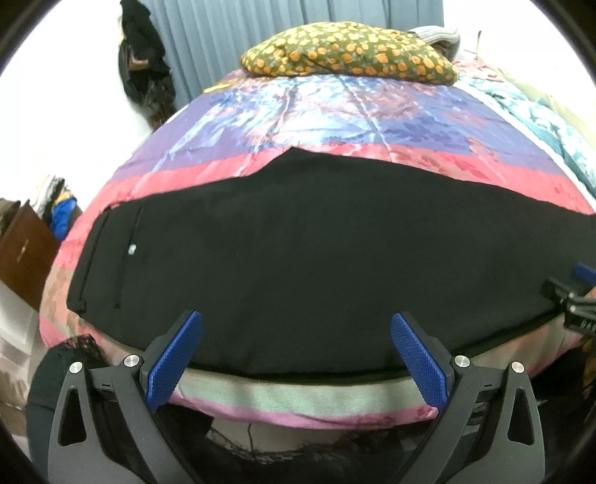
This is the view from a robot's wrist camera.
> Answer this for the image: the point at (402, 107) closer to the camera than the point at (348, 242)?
No
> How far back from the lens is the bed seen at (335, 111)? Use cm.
44.7
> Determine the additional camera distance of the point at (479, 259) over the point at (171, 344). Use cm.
8.5
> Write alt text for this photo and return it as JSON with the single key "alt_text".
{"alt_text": "A black garment laid out on a bed with a colourful cover, seen from above a gripper with blue pads, with a patterned pillow at the far end."}
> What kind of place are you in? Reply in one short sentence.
I'm in a bedroom, facing a bed.
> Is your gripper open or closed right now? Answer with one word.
Open
